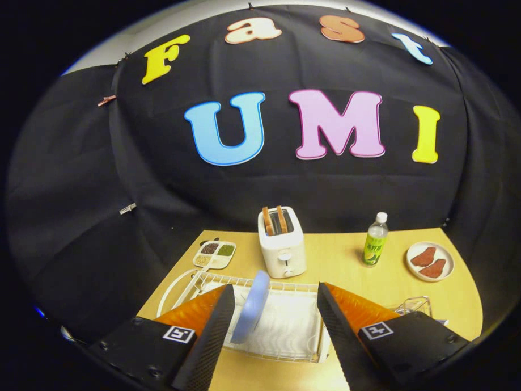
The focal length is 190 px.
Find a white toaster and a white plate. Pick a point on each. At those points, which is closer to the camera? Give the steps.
White toaster: pixel (283, 246), depth ≈ 47.4 cm
White plate: pixel (419, 247), depth ≈ 53.1 cm
Comparison: 47.4 < 53.1
Answer: white toaster
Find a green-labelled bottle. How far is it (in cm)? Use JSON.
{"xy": [378, 228], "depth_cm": 47.1}
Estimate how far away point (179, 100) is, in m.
0.526
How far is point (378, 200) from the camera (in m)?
0.711
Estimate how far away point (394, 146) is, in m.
0.577
